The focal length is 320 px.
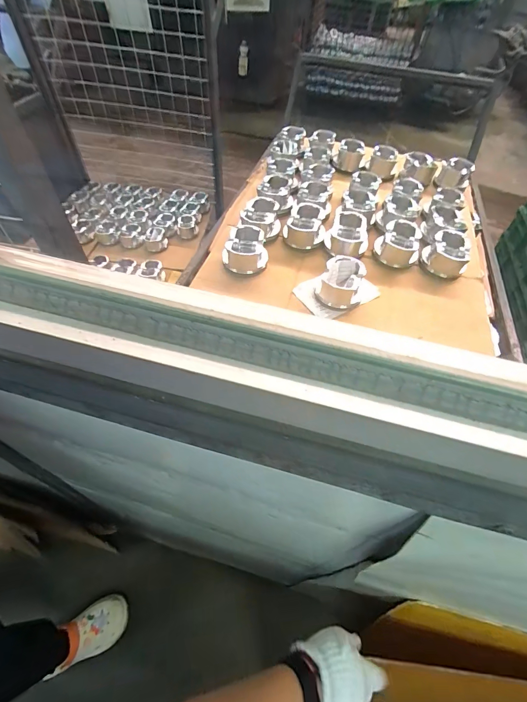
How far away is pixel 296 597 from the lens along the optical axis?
2.878 ft

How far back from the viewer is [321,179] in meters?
0.803

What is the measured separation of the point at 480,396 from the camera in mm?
128

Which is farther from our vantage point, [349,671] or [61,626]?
[61,626]

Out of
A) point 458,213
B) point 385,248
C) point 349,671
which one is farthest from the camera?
point 458,213

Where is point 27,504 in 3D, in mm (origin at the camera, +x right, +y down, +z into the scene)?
(-508, 330, 694)

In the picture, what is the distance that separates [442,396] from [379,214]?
2.455 feet

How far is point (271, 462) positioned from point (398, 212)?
732 mm

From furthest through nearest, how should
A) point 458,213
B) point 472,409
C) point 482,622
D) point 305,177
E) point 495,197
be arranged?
1. point 495,197
2. point 305,177
3. point 458,213
4. point 482,622
5. point 472,409

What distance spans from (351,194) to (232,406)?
0.763 meters

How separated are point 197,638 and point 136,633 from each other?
6.55 inches

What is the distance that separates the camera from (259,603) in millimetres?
893

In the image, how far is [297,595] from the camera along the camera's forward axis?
87.8cm

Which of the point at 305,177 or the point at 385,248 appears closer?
the point at 385,248

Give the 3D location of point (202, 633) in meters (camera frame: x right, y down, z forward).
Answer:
(-0.162, 0.755, 0.860)

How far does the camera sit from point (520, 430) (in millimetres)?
127

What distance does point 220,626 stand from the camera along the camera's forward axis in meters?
0.870

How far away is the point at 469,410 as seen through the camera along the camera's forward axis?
13.0 cm

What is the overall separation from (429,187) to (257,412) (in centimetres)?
105.2

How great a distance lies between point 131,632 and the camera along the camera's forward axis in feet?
2.849

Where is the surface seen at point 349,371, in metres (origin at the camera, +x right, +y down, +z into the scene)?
(0.036, 0.009, 0.135)

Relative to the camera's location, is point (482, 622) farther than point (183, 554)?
No

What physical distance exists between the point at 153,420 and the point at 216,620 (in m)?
0.990
